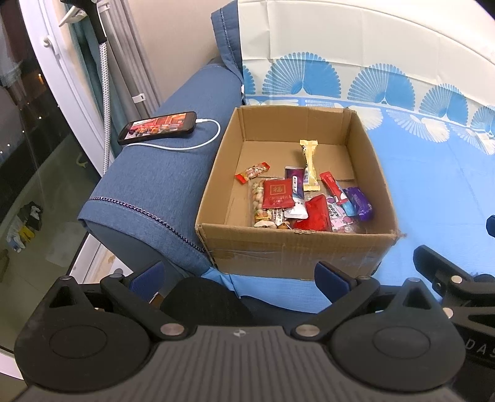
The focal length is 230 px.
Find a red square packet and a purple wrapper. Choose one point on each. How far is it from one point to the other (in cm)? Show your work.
Red square packet: pixel (277, 194), depth ≈ 39.4 cm
Purple wrapper: pixel (358, 203), depth ≈ 36.5 cm
Offset across the image ≈ 14.1 cm
Depth offset = 39.4 − 36.5 = 2.9 cm
Distance = √(offset across the image² + depth offset²) = √(14.1² + 2.9²) = 14.4 cm
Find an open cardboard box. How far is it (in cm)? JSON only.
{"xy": [296, 250], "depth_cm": 30.2}
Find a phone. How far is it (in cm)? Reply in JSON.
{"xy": [158, 127], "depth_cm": 40.3}
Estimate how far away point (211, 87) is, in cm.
56.3
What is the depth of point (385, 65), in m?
0.545
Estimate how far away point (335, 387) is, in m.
0.036
